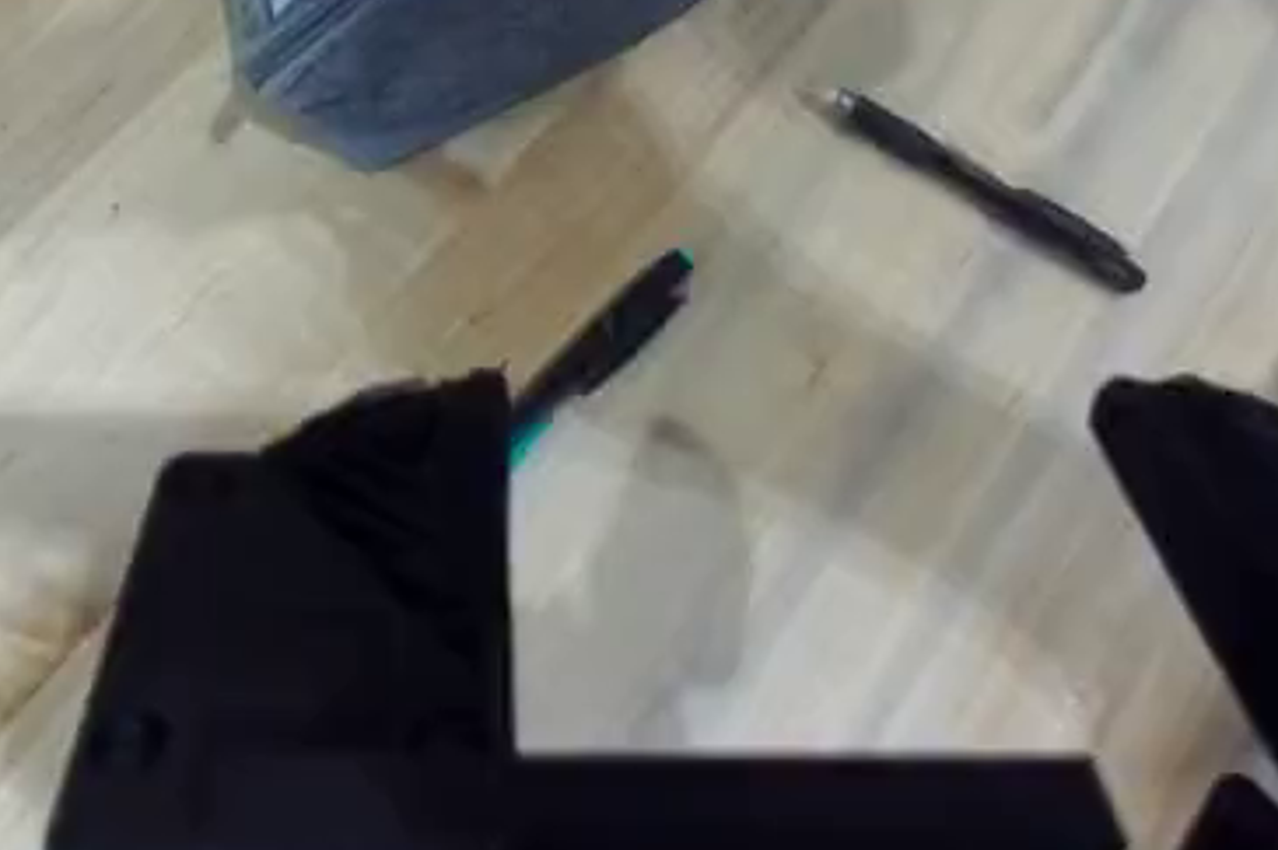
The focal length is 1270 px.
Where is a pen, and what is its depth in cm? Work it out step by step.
Pixel: (912, 145)
Edge pixels: (835, 102), (1147, 282)
Span in pixels = sqrt((1147 - 835)**2 + (282 - 102)**2) = 360 px
True span ~ 13.2 cm
Distance = focal length * true span / span in pixels = 1270 * 13.2 / 360 = 46.6 cm
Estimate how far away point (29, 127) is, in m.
0.360
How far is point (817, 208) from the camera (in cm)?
43.2
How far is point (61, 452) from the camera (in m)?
0.346
